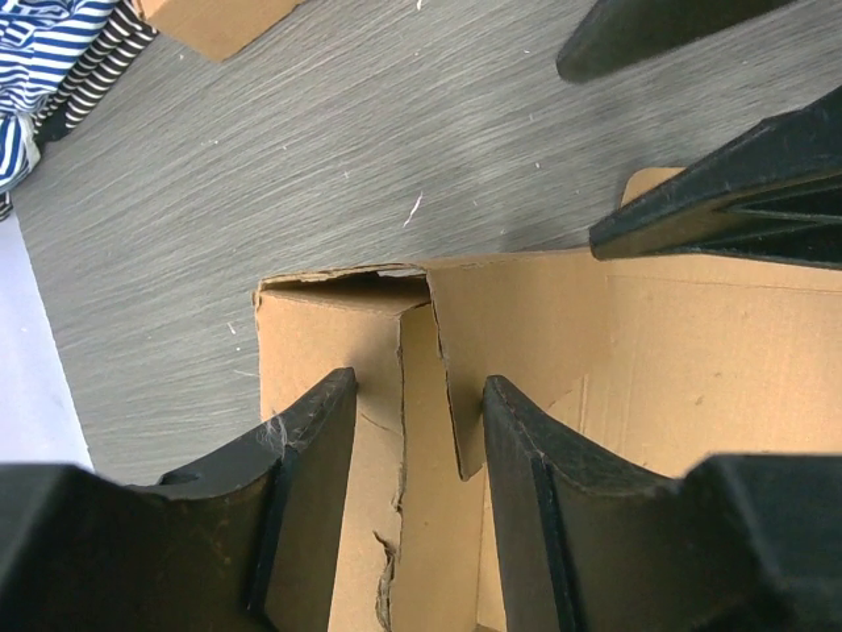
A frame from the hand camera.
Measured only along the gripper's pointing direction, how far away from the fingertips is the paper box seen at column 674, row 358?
Around 8.1cm to go.
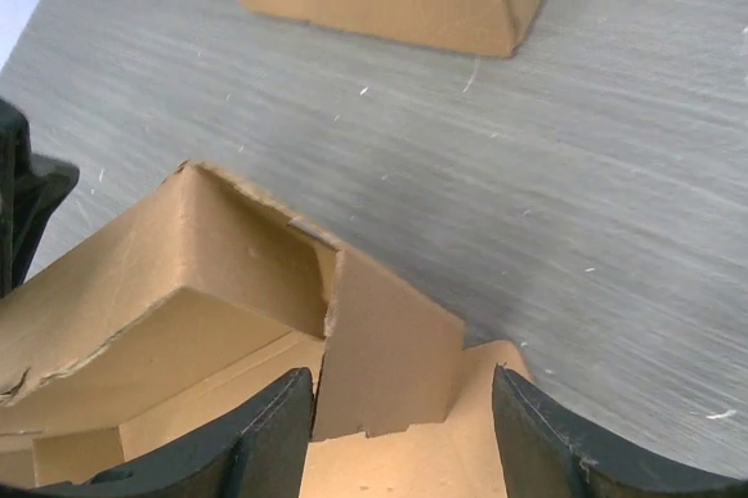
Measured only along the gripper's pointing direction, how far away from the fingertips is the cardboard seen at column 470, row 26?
Around 27.1cm to go.
